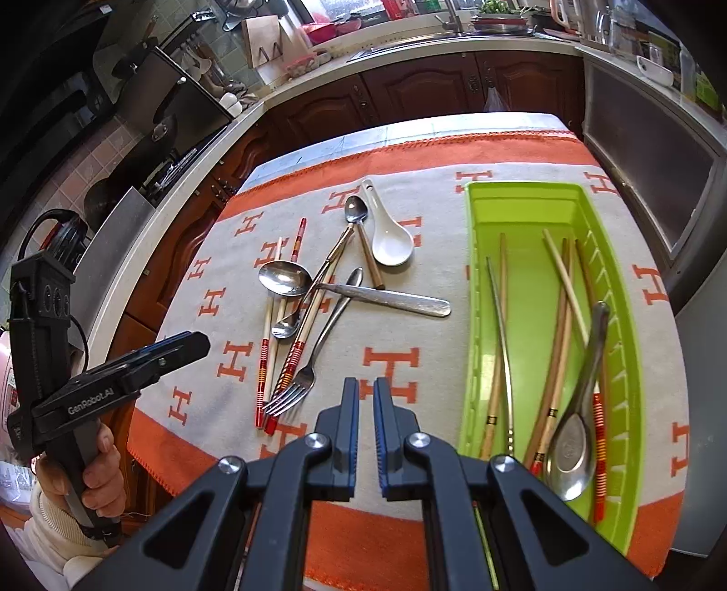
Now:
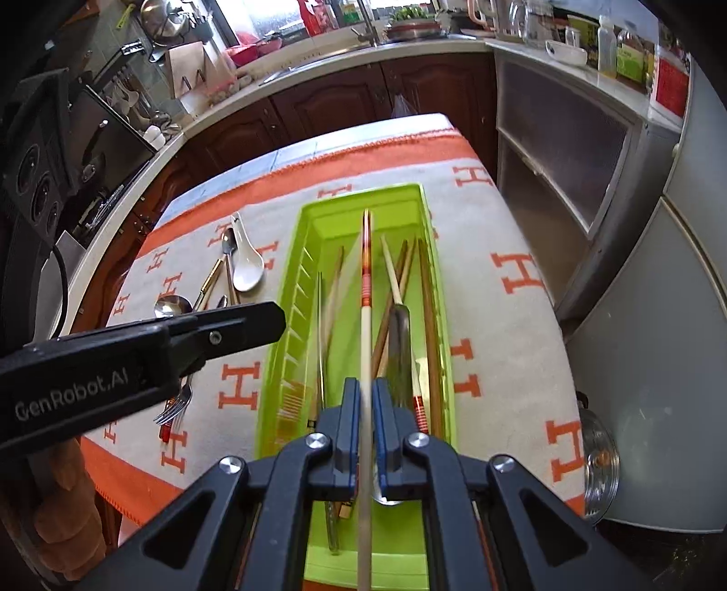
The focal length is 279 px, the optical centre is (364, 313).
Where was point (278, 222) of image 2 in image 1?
[414, 197]
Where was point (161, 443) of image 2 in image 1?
[261, 434]
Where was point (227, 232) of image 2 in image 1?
[352, 199]
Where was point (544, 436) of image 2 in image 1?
[670, 435]
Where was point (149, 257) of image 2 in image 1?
[236, 220]
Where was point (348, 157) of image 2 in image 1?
[476, 143]
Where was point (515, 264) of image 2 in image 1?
[650, 278]
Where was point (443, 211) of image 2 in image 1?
hidden
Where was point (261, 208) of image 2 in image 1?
[387, 180]
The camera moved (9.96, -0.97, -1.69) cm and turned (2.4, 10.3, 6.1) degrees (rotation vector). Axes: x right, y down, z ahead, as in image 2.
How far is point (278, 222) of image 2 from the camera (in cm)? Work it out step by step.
Same point in image 1: (414, 197)
Lens distortion: too large to triangulate
Estimated depth ≈ 32.9 cm
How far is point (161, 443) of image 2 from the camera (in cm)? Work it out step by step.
Same point in image 1: (261, 434)
Lens distortion: too large to triangulate
Estimated depth ≈ 21.3 cm
